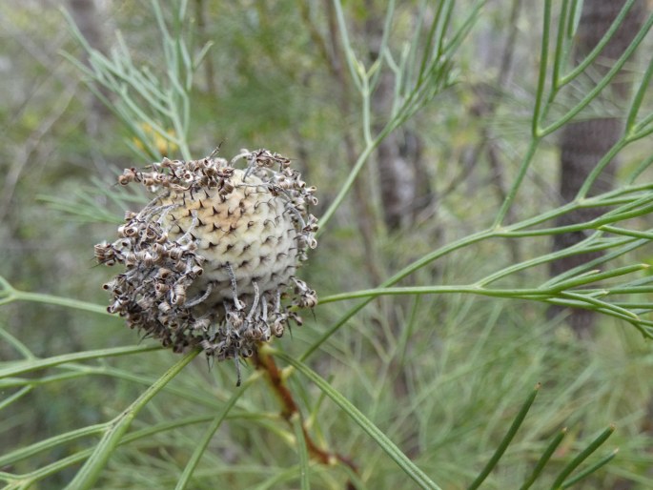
[request] Calculate the distance from the reddish brown stem at (294,409) to the dried seed cone at (214,253). A rough figure will do.
[reply] 0.04 m
[request] Is the distance from the camera to the dried seed cone at (214,253) greater than the distance to the reddish brown stem at (294,409)?
[reply] no
[request] Compute the depth of the green stem at (122,428) in camera coordinates. A rough figure will do.
[reply] 0.13 m
[request] Has the surface at (197,296) got more than 0.3 m of space between it and the camera?
[reply] no
[request] What's the distance to the surface at (132,299) from the camera position? A rough figure will do.
[reply] 0.15 m
[request] quick q: the surface at (120,302) under 0.1 m from the cam?
[reply] no
